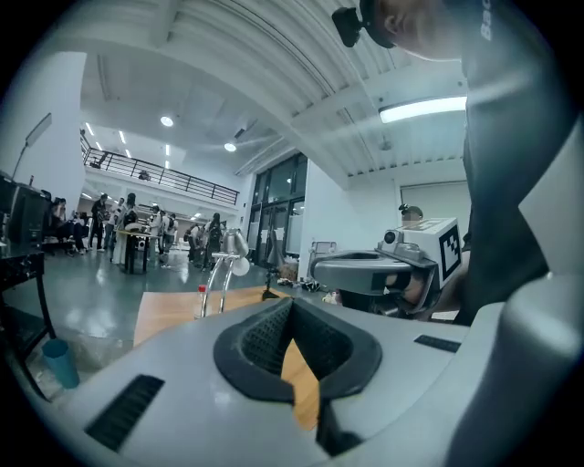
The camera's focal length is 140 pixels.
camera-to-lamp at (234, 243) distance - 0.29 metres
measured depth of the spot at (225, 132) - 3.80 metres
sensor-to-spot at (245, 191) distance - 5.90 metres
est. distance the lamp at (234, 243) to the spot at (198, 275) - 3.24 metres
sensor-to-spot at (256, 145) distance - 4.44 metres
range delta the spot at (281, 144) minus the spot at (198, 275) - 1.40 metres
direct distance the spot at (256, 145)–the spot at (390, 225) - 4.88 metres
